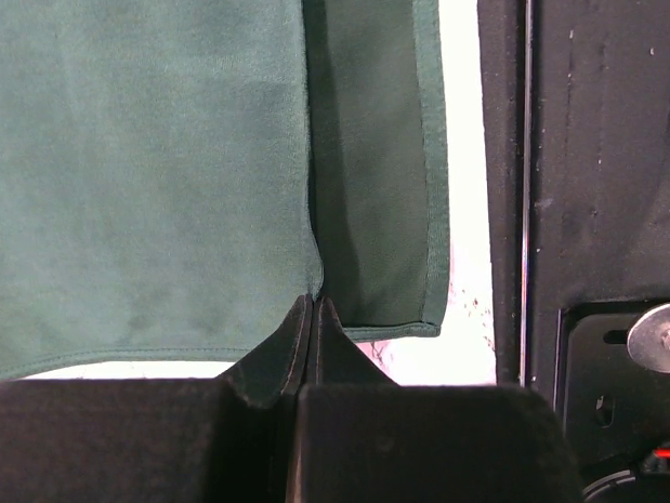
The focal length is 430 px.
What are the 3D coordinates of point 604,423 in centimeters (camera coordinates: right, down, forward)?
(11.3, 7.2, 17.6)

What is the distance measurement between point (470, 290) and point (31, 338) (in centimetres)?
22.2

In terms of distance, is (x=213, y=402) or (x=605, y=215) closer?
(x=213, y=402)

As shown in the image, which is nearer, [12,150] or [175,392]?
[175,392]

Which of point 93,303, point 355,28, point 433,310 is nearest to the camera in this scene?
point 355,28

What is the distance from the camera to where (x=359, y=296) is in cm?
17.3

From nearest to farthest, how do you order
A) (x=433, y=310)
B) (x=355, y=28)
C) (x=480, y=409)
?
1. (x=480, y=409)
2. (x=355, y=28)
3. (x=433, y=310)

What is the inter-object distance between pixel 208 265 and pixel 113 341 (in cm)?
7.5

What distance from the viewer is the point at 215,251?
0.182 metres

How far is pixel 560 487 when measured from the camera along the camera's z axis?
2.9cm

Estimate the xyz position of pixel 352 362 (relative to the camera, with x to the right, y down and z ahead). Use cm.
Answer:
(0.4, 2.3, 8.8)

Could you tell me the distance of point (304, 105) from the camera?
15.2cm

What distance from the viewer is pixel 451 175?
0.152 metres

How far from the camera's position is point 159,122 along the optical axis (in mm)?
166

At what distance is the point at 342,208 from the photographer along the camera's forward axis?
164 millimetres

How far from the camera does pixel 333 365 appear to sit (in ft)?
0.282

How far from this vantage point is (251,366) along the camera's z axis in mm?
86

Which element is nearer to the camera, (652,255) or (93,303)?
(652,255)

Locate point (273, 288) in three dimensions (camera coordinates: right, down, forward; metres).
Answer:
(-0.026, 0.016, 0.181)

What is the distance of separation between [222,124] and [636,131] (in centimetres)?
14.3

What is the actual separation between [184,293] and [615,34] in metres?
0.188

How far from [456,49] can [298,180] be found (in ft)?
0.232

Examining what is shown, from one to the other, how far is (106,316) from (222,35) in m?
0.144
